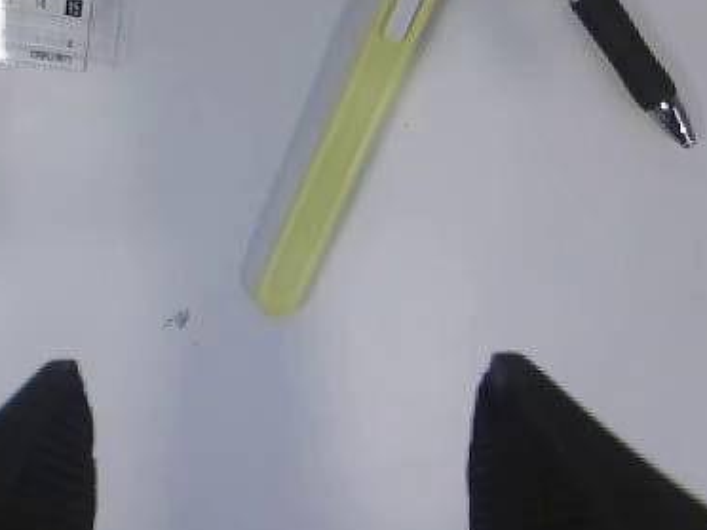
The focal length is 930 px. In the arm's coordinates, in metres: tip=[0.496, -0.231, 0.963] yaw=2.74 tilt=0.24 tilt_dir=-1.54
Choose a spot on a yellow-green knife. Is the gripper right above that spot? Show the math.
Yellow-green knife: pixel (358, 130)
Going straight down, the gripper lands at: (318, 156)
Gap right in the picture ~ 0.012 m
Gap up in the picture ~ 0.008 m
Picture right, in the arm's axes = (cos(yaw), sin(yaw)) = (cos(2.74), sin(2.74)) = (-0.920, 0.391)
Picture up, in the arm's axes = (-sin(yaw), cos(yaw)) = (-0.391, -0.920)
Move = gap right * picture right + gap up * picture up = 0.012 * (-0.920, 0.391) + 0.008 * (-0.391, -0.920) = (-0.014, -0.003) m
New position = tip + move = (0.496, -0.231) + (-0.014, -0.003) = (0.482, -0.234) m
Distance to move = sqrt((-0.014)**2 + (-0.003)**2) = 0.014 m
Lined up (within 0.02 m)? 0.014 < 0.02, so yes
